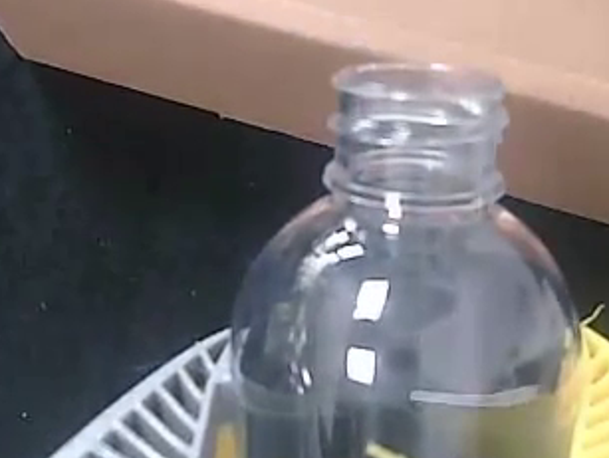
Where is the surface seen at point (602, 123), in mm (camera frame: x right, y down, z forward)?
(55, -19, 162)

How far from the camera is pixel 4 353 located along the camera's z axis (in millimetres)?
213

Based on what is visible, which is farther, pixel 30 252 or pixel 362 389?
pixel 30 252

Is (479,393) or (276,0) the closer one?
(479,393)

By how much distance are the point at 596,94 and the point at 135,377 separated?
4.65 inches

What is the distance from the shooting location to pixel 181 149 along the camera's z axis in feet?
0.743

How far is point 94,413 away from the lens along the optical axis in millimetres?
206

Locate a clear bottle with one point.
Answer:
[409, 359]

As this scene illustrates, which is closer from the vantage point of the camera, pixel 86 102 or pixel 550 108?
pixel 550 108

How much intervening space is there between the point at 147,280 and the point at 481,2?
0.109 meters

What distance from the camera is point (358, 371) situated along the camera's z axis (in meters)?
0.099

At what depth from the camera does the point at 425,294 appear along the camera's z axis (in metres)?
0.100

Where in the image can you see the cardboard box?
(362,60)

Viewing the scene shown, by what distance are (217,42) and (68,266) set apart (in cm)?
7.0

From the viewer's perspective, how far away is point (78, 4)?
0.622 ft

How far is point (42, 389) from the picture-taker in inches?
8.24

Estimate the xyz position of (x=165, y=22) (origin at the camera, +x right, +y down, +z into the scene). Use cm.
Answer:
(-2.8, -4.1, 18.3)

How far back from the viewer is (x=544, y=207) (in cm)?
21.3
